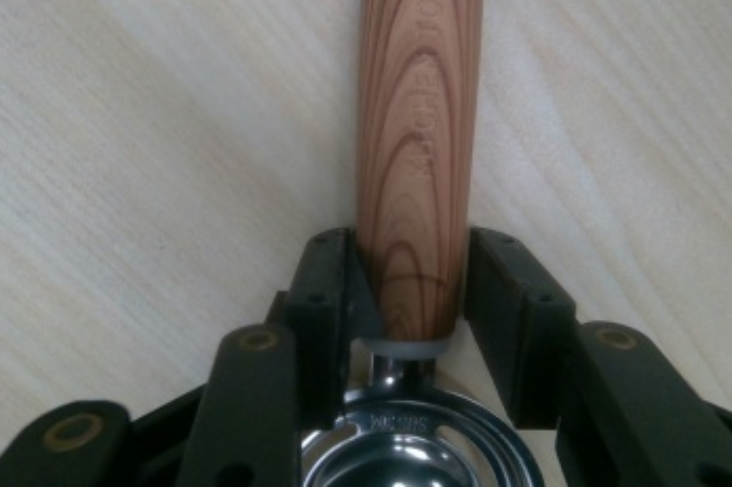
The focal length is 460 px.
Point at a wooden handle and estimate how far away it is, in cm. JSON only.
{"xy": [420, 13], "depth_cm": 7.6}
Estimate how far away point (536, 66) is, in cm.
10.8
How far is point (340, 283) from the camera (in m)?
0.077
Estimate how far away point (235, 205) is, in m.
0.112
